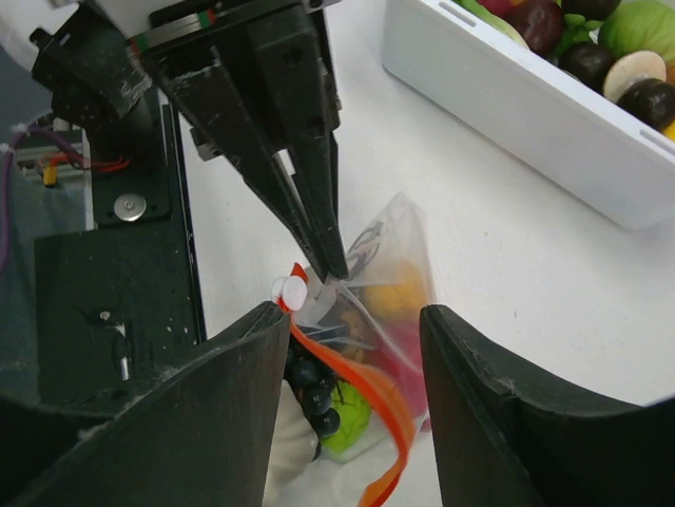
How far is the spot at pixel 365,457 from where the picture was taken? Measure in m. Depth: 0.399m.
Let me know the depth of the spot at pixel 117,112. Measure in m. It's roughly 0.365m from the lens.
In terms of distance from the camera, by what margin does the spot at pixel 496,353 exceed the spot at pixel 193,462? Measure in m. 0.026m.
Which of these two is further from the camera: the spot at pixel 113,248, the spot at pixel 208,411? My answer is the spot at pixel 113,248.
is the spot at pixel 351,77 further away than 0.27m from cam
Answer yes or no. yes
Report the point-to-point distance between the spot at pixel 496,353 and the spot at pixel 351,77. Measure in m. It comes to 0.501m.
